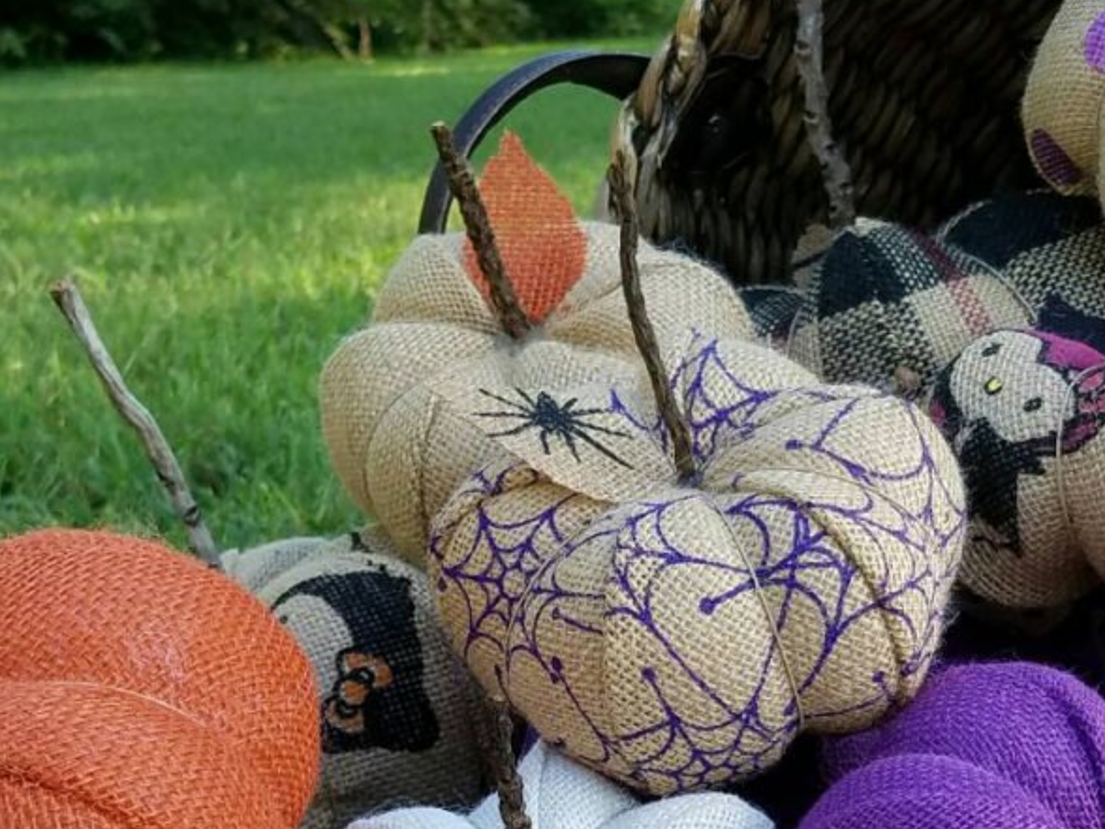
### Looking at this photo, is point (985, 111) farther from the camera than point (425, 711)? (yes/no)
Yes.

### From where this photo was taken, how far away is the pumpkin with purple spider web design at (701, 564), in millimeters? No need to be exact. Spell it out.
Five hundred sixty-eight millimetres.

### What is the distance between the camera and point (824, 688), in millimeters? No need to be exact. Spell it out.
Five hundred eighty-five millimetres.

